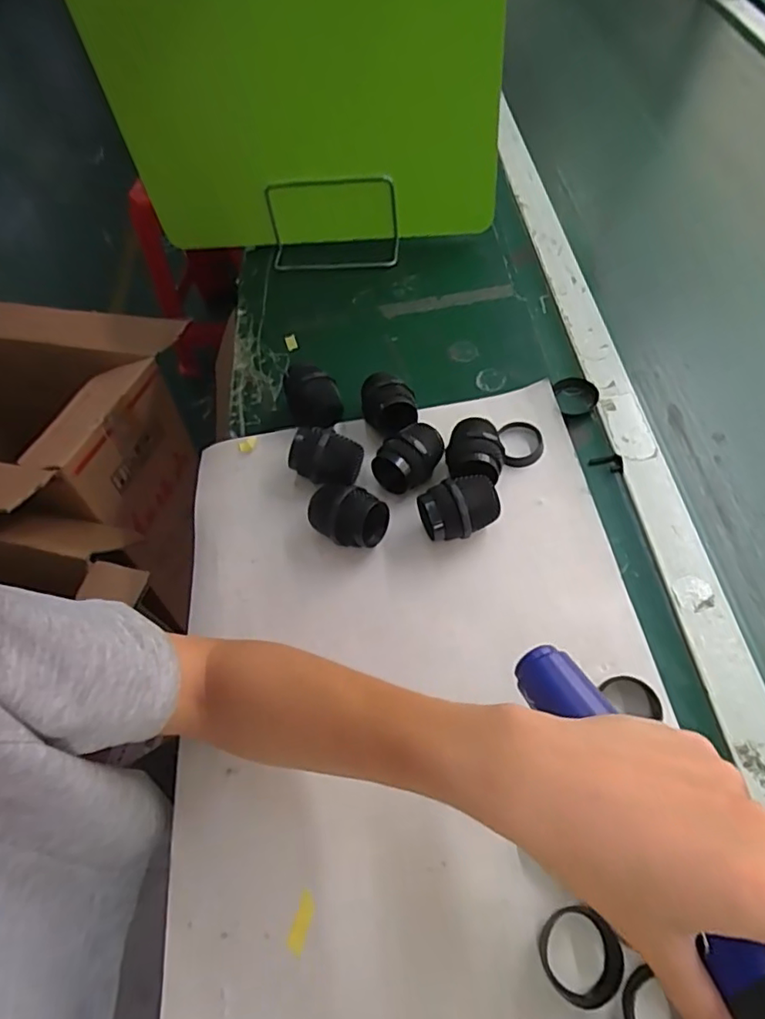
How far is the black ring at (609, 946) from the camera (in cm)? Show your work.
Opposite edges: (580, 904), (580, 1009)
Physical size ≈ 5.8 cm
Apparent size = 1009 - 904 = 105 px
Focal length ≈ 570 px
Depth = focal length * physical size / apparent size = 570 * 5.8 / 105 = 31.5 cm
